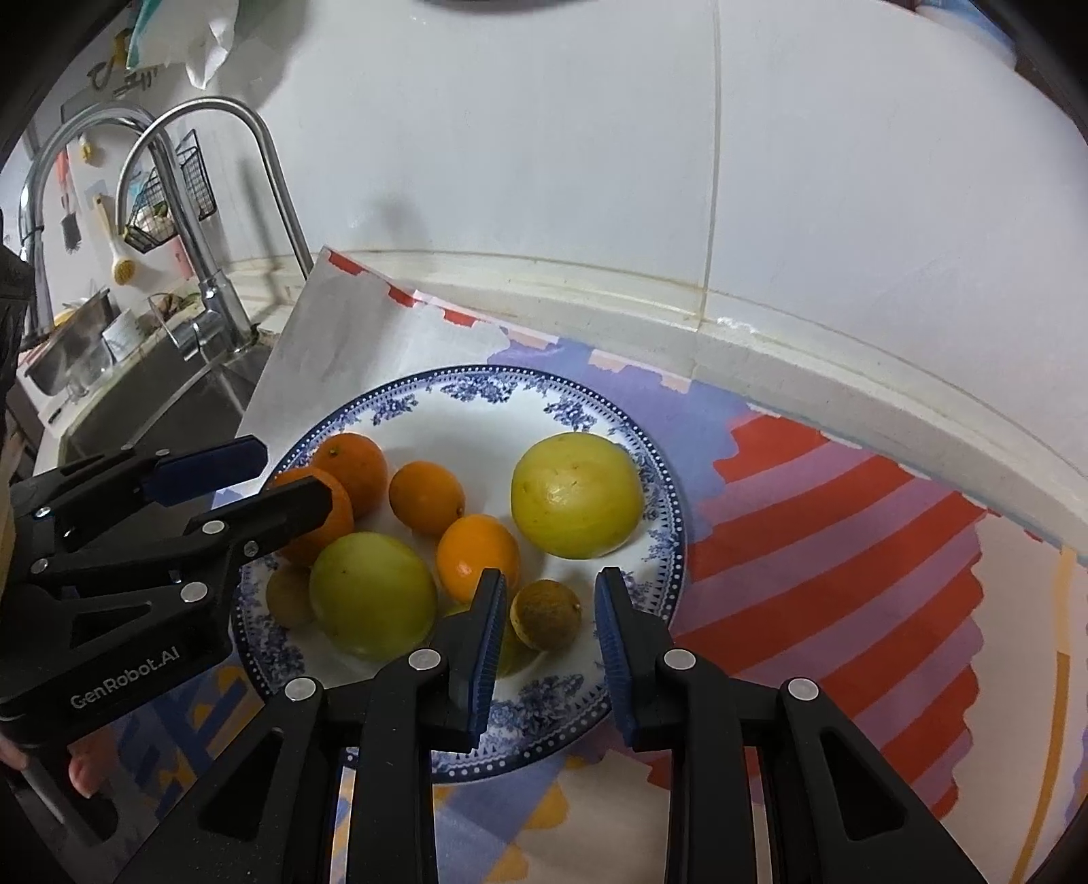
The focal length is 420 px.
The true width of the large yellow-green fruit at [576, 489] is 4.9 centimetres.
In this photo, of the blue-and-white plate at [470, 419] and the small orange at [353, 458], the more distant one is the blue-and-white plate.
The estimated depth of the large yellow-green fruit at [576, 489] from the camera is 14.6 centimetres.
